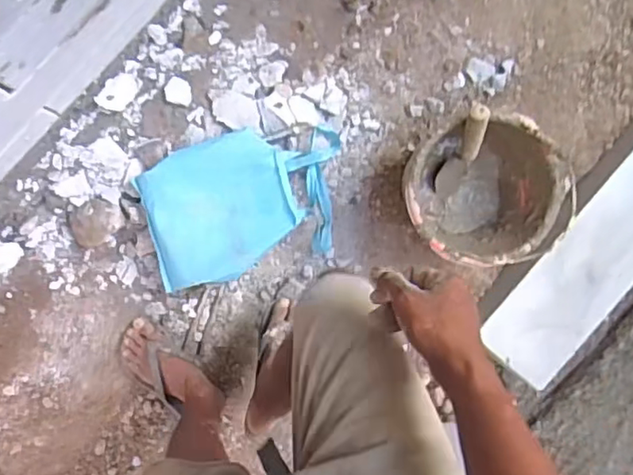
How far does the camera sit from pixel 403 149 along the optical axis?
1.272 m

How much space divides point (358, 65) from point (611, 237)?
60.1 centimetres

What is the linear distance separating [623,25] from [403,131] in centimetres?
47.4

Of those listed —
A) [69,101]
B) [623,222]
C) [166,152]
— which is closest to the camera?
[69,101]

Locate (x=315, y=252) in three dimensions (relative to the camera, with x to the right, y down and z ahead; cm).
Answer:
(-0.4, 3.0, 127.6)

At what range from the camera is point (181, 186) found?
1.165 meters

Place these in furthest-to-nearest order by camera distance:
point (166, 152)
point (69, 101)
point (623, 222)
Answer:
point (623, 222)
point (166, 152)
point (69, 101)

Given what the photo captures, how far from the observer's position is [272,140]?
1.217 m

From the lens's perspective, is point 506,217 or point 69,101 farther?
point 506,217

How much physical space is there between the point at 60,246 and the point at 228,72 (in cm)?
47.6

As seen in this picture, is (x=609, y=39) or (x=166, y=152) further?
(x=609, y=39)

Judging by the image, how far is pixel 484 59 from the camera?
4.200 ft

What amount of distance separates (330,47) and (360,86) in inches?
3.75

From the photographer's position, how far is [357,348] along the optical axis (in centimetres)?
65.2

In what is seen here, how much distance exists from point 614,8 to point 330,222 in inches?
26.99

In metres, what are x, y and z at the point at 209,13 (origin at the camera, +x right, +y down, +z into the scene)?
(-0.202, -0.419, 1.170)

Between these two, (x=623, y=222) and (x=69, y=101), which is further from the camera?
(x=623, y=222)

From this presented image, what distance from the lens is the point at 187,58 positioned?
118.3 cm

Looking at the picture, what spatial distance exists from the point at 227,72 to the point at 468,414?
34.96 inches

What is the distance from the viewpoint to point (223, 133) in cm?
119.7

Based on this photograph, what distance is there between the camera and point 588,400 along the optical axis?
1.375m

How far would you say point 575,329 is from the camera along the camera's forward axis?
4.441ft

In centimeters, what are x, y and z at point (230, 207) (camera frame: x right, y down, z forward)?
(-16.5, -5.7, 119.3)
